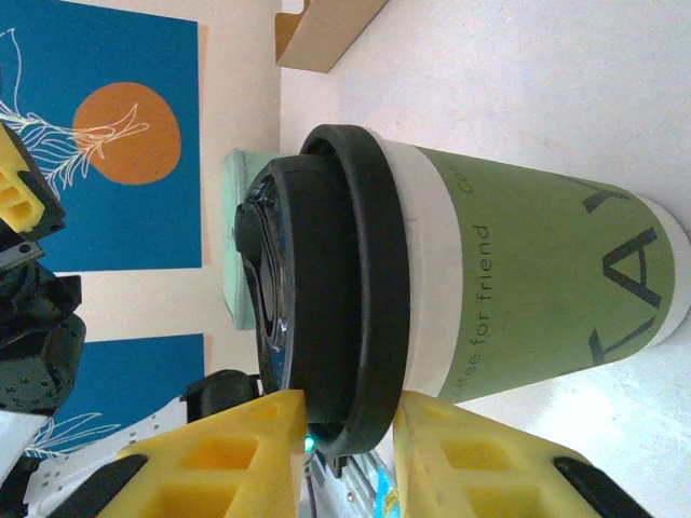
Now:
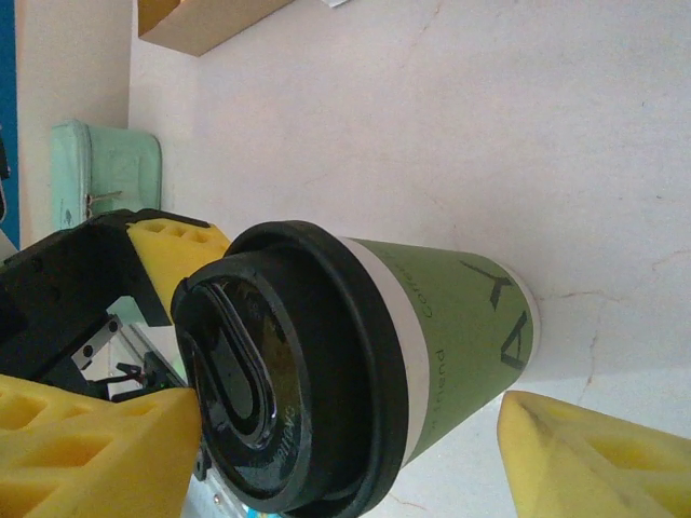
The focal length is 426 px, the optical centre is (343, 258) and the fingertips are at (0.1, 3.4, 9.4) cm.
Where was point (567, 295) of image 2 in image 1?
out of view
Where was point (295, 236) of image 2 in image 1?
[327, 136]
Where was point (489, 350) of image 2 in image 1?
[580, 255]
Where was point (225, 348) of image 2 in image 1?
[265, 263]
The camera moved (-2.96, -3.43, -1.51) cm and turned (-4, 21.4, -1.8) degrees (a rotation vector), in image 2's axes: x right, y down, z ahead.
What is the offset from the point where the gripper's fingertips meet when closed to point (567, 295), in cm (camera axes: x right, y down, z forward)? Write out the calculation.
Same point in image 1: out of view, so can't triangulate
Estimated depth ≈ 17.4 cm
Right of the camera = (x − centre x) × depth ÷ focal length = (567 − 343) × 17.4 ÷ 426 = 9.1 cm
Down from the camera = (y − centre y) × depth ÷ focal length = (295 − 258) × 17.4 ÷ 426 = 1.5 cm
From the fingertips = (right, down, depth) − fingertips = (9.1, 1.5, 17.4) − (0.1, 3.4, 9.4) = (9.0, -1.9, 8.0) cm
If I closed now, would that point be between the fingertips? no
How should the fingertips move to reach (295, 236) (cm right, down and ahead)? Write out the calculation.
Same point in image 1: (327, 136)
Lens distortion: small
Without the rotation = (327, 136) rotated by (4, -21.4, 1.8) degrees = (160, 87)
Disparity in y = 87 − 236 = -149 px
Pixels from centre = 87 − 258 = -171 px
Depth = (focal length × move down − pixels from centre × move ahead) ÷ disparity = (426 × (-3.43) − (-171) × (-1.51)) ÷ (-149) = (-1461.18 − 258.21) ÷ (-149) = -1719.39 ÷ (-149) = 11.5 cm
Right of the camera = (x − centre x) × depth ÷ focal length = (295 − 343) × 11.5 ÷ 426 = -1.3 cm
Down from the camera = (y − centre y) × depth ÷ focal length = (236 − 258) × 11.5 ÷ 426 = -0.6 cm
From the fingertips = (right, down, depth) − fingertips = (-1.3, -0.6, 11.5) − (0.1, 3.4, 9.4) = (-1.4, -4.0, 2.1) cm
If I closed now, would that point be between the fingertips? no
